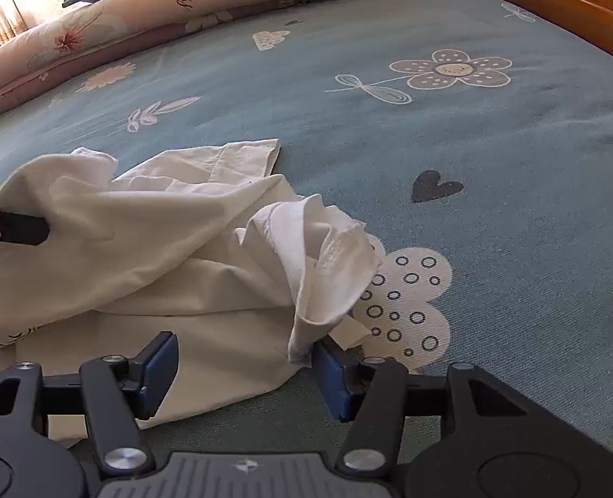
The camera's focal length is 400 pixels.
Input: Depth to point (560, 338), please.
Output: 196 mm
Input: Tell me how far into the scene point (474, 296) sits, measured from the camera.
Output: 229 mm
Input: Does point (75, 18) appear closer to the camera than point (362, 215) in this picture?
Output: nope
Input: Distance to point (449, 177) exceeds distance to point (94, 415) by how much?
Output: 241 mm
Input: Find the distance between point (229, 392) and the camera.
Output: 188 mm
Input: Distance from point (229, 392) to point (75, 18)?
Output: 1063 mm
